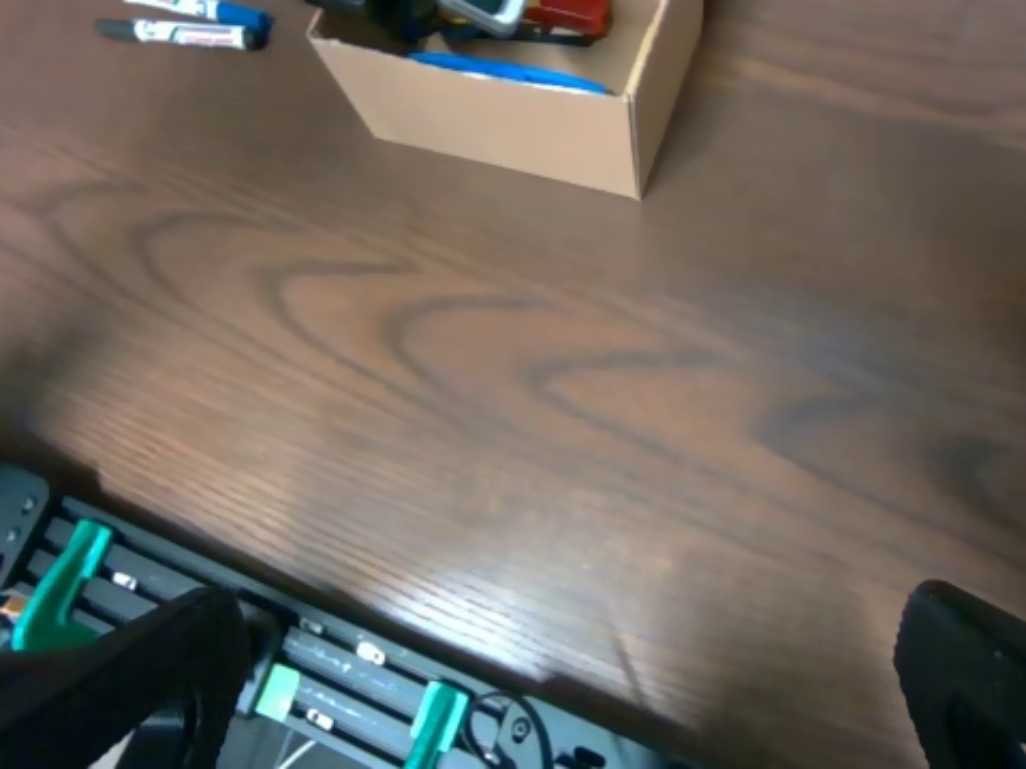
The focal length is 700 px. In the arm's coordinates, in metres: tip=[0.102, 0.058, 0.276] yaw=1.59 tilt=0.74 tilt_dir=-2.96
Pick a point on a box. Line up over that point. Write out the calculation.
Box: pixel (563, 135)
Spot straight below the gripper: (647, 606)
Error right in the image ≈ -0.038 m
Error up in the image ≈ 0.253 m
Image right, in the arm's axes = (cos(yaw), sin(yaw)) = (cos(1.59), sin(1.59)) = (-0.019, 1.000)
Image up, in the arm's axes = (-sin(yaw), cos(yaw)) = (-1.000, -0.019)
Move = error right × image right + error up × image up = -0.038 × (-0.019, 1.000) + 0.253 × (-1.000, -0.019) = (-0.252, -0.043) m
Target = tip + move = (0.102, 0.058) + (-0.252, -0.043) = (-0.150, 0.015) m
Distance to move = √((-0.252)² + (-0.043)²) = 0.256 m
Lined up to begin with (within 0.02 m)? 0.256 ≥ 0.02, so no
